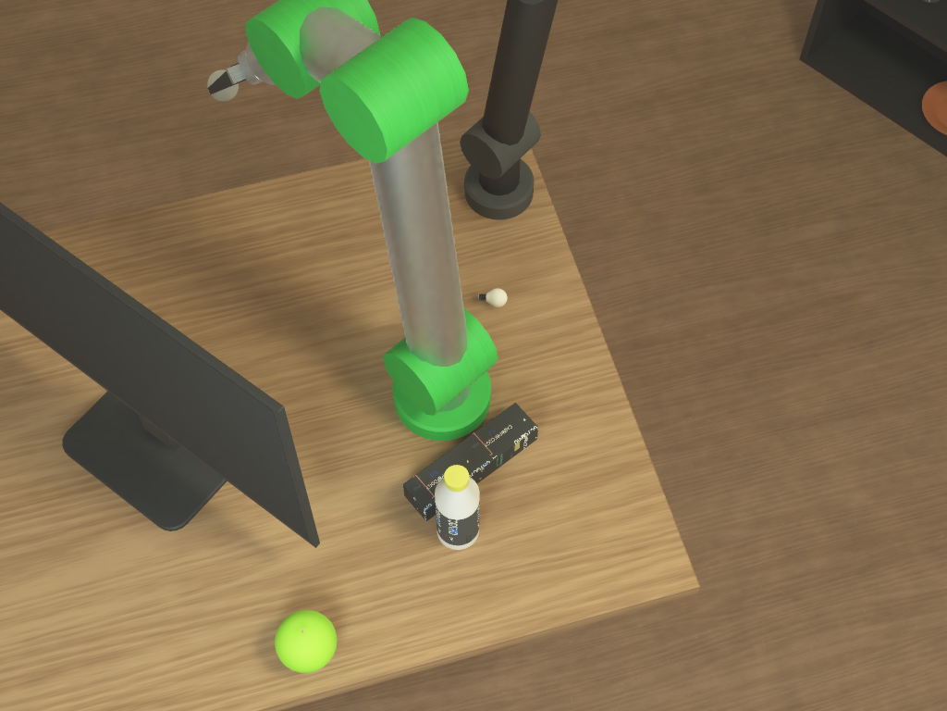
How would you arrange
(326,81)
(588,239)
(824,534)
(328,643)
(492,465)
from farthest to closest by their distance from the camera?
(588,239) → (824,534) → (492,465) → (328,643) → (326,81)

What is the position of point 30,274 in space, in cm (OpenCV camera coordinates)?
(-51.6, -9.4, 158.9)

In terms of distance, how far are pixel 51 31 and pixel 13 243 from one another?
1.821 metres

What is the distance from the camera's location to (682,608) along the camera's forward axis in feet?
8.181

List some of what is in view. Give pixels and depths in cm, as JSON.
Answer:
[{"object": "box", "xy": [474, 455], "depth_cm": 179.7}, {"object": "bottle", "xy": [457, 508], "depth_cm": 166.5}]

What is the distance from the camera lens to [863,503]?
259.6 centimetres

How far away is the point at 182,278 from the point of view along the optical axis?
1.979 meters

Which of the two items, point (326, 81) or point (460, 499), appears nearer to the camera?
point (326, 81)

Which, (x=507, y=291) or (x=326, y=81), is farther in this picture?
(x=507, y=291)

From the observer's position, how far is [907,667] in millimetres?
2440

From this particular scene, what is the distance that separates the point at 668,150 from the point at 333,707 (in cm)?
140.5

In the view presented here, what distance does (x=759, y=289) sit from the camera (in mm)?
2831

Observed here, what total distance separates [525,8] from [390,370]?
49.3 centimetres

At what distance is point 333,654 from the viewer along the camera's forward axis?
167.3 centimetres

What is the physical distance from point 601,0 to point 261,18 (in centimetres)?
187.9

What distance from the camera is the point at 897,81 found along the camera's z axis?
3.083 m

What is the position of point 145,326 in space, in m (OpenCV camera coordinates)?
(-0.345, -0.031, 1.436)

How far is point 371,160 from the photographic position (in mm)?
1393
